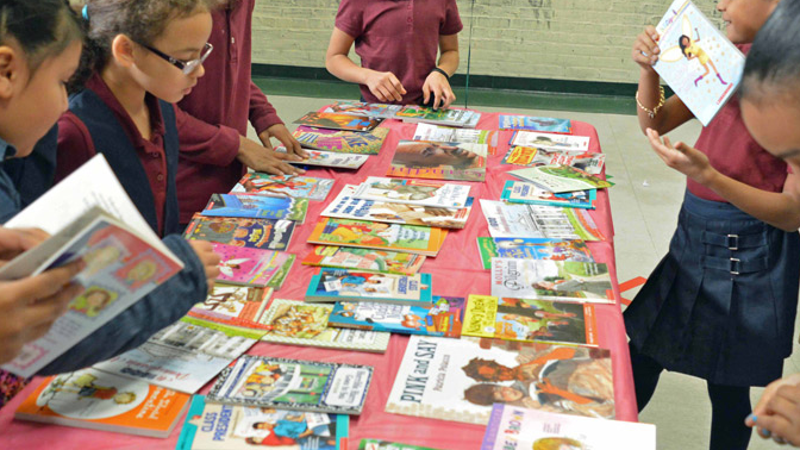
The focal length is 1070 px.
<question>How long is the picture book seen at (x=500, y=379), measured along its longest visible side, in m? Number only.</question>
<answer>0.27</answer>
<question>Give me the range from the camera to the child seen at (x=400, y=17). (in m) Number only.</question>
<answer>2.69</answer>
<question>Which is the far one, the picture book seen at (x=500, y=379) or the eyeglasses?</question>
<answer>eyeglasses</answer>
